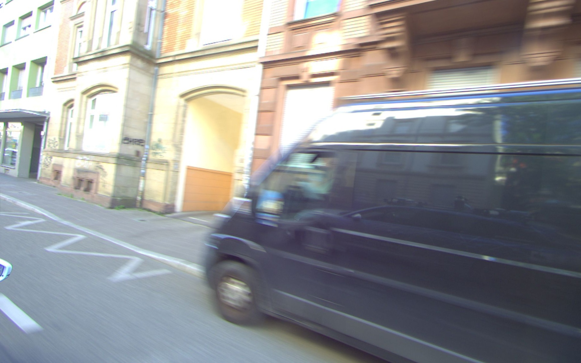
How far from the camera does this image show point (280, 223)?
294 centimetres

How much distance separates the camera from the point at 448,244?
7.04 feet

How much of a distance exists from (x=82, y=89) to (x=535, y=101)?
13.8 m

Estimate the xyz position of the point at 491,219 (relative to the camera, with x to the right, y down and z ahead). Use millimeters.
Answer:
(1340, 193, 2006)

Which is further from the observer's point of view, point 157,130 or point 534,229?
point 157,130

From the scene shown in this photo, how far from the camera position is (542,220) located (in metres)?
1.87

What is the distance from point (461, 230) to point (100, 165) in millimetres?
11238

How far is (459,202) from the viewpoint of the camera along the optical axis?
2.12m

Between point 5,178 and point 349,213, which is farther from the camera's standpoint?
point 5,178

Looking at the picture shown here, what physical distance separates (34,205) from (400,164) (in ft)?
35.1

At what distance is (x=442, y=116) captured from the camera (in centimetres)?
225

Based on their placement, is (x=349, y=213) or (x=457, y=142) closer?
(x=457, y=142)

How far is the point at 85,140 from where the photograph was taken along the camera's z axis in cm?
1163

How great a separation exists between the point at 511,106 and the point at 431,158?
57cm

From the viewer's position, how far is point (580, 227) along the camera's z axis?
1769mm

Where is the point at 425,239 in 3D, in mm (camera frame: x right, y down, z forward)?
(977, 350, 2181)

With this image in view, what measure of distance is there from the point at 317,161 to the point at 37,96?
1947 cm

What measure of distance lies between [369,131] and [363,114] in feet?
0.51

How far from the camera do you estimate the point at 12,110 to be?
17675 mm

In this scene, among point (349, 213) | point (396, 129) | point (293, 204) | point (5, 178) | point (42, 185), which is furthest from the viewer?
point (5, 178)

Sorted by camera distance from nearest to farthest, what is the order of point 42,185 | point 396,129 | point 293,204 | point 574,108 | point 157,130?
point 574,108 < point 396,129 < point 293,204 < point 157,130 < point 42,185

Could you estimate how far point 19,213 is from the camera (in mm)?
7826

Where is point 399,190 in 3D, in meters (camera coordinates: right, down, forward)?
(0.84, 0.01, 2.33)
